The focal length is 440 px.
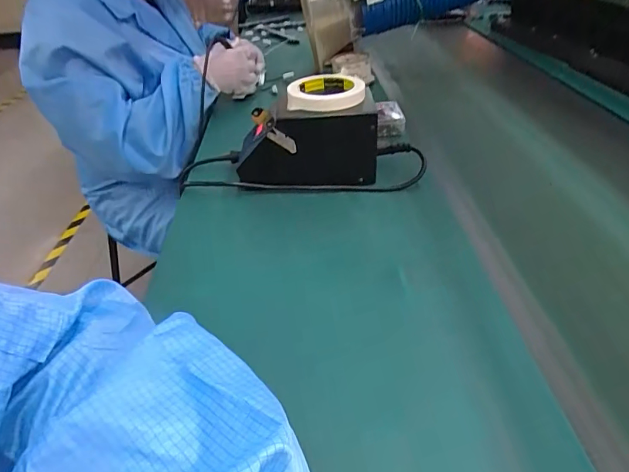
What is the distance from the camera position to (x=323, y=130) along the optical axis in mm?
542

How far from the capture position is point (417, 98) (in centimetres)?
101.3

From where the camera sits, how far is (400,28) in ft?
3.17

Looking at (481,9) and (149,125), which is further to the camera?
(481,9)

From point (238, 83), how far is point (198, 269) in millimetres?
394

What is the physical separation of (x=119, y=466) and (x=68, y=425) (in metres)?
0.04

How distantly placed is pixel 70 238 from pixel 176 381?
2078 millimetres

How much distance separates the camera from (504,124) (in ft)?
2.62

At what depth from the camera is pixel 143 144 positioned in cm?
80.5

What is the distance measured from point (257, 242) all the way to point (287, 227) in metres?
0.06

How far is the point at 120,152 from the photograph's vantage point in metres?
0.80

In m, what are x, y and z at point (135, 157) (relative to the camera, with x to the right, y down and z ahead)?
(-0.326, -0.143, 0.800)

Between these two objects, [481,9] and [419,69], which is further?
[481,9]

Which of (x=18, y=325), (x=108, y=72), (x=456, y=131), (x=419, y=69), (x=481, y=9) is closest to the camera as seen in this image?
(x=18, y=325)

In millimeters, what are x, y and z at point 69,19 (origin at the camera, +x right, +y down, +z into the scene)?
(-427, -378, 764)

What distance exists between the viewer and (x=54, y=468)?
23.0 cm

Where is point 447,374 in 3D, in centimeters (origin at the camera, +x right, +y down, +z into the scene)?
(13.0, 13.5, 42.8)

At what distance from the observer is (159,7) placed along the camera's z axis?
3.422 feet

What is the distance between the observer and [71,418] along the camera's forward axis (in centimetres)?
23.7

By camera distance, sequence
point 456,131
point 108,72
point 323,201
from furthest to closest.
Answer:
point 456,131 → point 108,72 → point 323,201

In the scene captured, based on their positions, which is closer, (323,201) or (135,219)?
(323,201)

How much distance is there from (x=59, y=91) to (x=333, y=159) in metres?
0.52

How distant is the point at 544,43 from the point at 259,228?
976 millimetres
